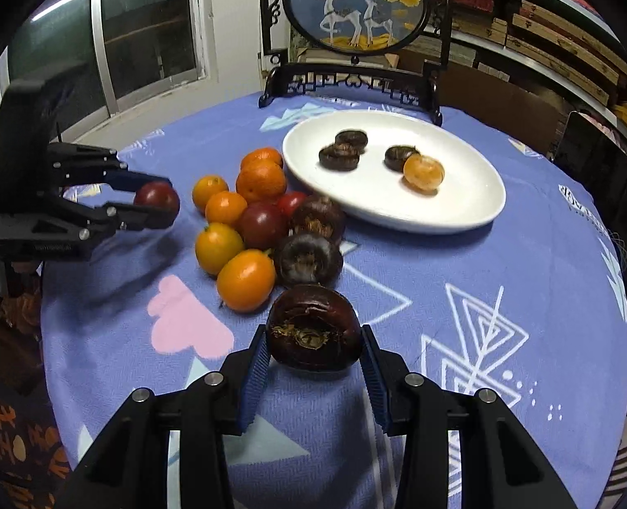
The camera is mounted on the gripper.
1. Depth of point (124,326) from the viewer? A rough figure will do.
6 inches
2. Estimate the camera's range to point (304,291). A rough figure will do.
4 inches
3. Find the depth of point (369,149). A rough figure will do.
12 inches
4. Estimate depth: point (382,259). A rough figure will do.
8 inches
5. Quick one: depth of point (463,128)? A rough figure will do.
17 inches
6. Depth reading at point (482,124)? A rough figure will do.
19 inches
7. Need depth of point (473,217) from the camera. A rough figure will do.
8 inches
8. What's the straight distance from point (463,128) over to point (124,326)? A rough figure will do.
25 inches
